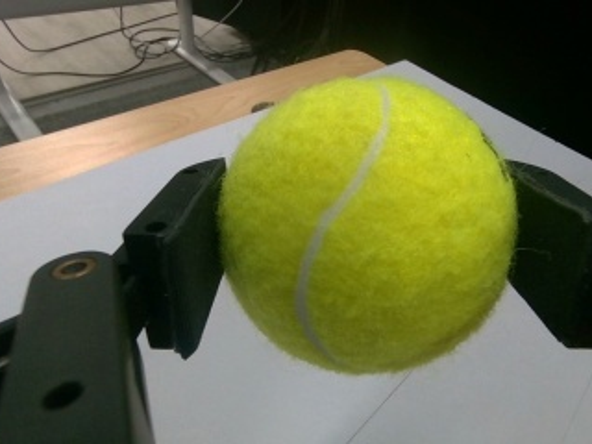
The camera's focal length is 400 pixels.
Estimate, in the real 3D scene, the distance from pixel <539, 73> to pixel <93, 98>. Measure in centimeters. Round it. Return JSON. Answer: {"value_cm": 161}
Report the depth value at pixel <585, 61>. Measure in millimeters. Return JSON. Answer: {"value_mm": 873}
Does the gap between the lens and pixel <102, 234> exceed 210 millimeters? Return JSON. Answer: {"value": true}
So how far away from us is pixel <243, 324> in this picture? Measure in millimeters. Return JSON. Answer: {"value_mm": 268}
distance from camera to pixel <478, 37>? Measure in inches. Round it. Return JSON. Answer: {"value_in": 44}
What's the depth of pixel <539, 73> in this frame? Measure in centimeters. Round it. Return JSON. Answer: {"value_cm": 98}
